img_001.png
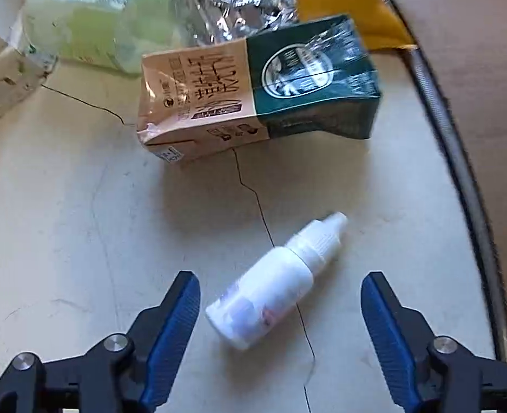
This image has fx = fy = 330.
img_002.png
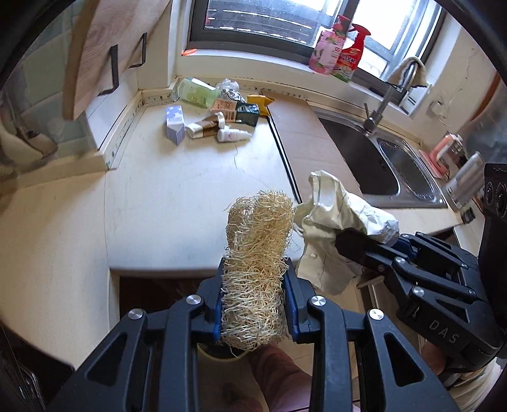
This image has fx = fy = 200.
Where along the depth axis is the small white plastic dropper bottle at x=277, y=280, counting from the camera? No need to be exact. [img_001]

13cm

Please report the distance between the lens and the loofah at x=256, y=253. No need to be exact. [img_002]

9cm

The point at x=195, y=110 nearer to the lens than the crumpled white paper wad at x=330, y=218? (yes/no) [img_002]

no

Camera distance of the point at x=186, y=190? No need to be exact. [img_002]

30cm

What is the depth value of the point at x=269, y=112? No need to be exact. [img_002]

46cm

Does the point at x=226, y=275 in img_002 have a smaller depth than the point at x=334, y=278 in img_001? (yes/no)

yes

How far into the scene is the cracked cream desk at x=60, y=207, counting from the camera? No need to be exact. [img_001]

18cm

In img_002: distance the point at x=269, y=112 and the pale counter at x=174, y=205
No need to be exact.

35cm

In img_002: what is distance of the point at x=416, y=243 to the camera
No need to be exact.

11cm

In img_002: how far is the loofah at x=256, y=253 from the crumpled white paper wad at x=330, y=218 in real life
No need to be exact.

6cm

